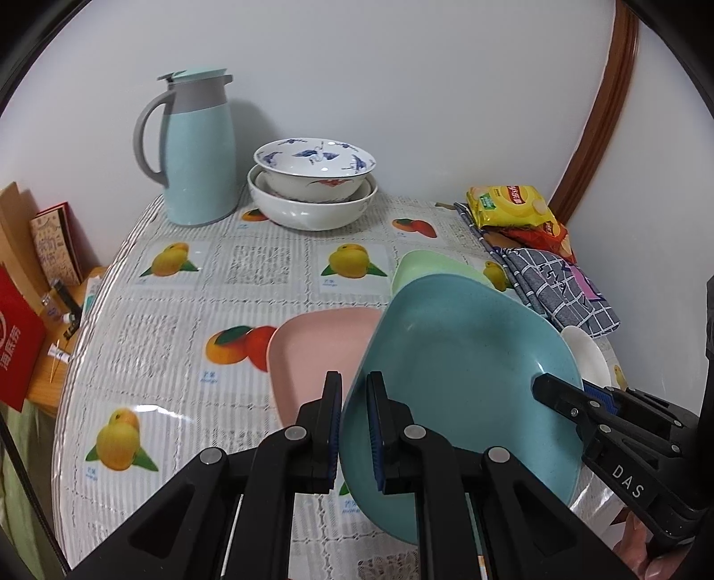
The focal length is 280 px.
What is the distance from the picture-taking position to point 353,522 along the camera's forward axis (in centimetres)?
17.2

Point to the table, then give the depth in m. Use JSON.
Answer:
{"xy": [188, 312], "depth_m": 0.264}

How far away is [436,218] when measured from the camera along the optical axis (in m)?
0.495

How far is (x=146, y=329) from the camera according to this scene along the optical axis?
0.781 feet

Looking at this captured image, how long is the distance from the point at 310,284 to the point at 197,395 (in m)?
0.178

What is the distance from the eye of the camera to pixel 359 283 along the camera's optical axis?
1.108ft

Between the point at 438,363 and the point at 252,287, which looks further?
the point at 252,287

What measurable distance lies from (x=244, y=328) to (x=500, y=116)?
62.1 centimetres

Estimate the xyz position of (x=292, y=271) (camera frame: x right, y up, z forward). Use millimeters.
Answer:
(-74, 48, 330)

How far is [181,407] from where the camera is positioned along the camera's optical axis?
202mm

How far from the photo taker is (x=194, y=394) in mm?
214

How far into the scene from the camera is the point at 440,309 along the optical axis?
0.530 feet

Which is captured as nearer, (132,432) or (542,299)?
(132,432)

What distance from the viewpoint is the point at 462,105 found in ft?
1.290

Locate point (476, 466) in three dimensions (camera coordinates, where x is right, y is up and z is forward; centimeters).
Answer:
(3.7, -4.7, 6.6)

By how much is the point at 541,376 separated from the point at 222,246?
0.381m

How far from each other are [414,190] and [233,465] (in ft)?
1.916
